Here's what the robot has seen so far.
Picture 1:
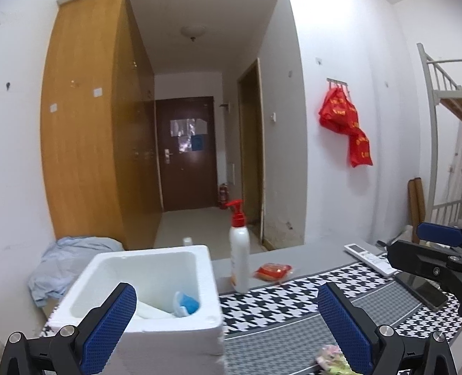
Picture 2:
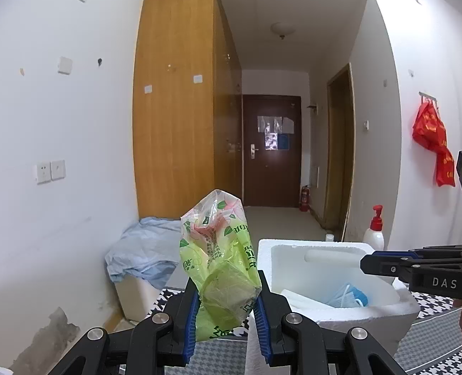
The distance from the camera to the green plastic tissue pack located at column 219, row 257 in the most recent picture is 0.1 m.
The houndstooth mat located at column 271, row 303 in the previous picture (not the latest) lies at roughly 0.4 m from the camera.
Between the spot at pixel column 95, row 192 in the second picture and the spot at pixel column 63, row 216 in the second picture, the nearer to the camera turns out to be the spot at pixel column 63, row 216 in the second picture.
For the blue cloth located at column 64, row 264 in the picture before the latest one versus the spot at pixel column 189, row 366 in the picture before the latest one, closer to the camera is the spot at pixel column 189, row 366 in the picture before the latest one.
